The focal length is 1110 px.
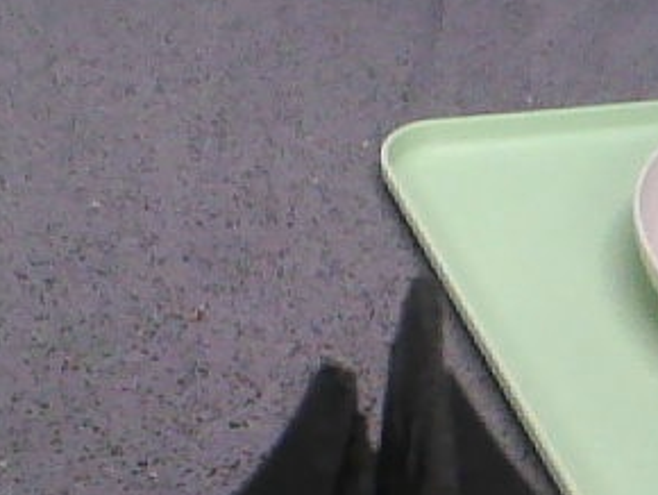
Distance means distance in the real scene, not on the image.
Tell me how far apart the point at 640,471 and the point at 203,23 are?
1.194ft

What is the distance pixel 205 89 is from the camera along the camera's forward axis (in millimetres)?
545

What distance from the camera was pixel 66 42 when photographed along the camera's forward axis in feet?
1.904

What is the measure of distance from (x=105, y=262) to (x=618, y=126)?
10.02 inches

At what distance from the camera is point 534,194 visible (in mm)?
476

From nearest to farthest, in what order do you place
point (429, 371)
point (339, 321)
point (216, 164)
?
point (429, 371) → point (339, 321) → point (216, 164)

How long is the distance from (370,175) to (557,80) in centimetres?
14.6

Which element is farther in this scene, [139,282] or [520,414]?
[139,282]

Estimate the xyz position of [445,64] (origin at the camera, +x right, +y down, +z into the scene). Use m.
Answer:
(0.062, -0.097, 0.583)

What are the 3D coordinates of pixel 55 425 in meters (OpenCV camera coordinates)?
(-0.085, 0.055, 0.356)

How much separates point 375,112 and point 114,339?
19.8cm

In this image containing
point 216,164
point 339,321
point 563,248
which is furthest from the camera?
point 216,164

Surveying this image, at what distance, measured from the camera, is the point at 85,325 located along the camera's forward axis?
1.302 ft

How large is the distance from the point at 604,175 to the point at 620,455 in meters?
0.174

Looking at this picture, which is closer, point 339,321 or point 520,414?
point 520,414

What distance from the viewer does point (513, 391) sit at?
14.17 inches

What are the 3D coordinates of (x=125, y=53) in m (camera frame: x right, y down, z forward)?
(-0.103, -0.099, 0.572)

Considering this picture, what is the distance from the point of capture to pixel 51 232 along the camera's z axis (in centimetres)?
44.2

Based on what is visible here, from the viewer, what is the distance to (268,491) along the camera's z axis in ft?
0.293

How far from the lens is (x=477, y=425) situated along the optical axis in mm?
98

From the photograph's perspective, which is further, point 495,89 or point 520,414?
point 495,89

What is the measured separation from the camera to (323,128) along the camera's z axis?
51.9cm

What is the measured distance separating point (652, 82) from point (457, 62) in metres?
0.104
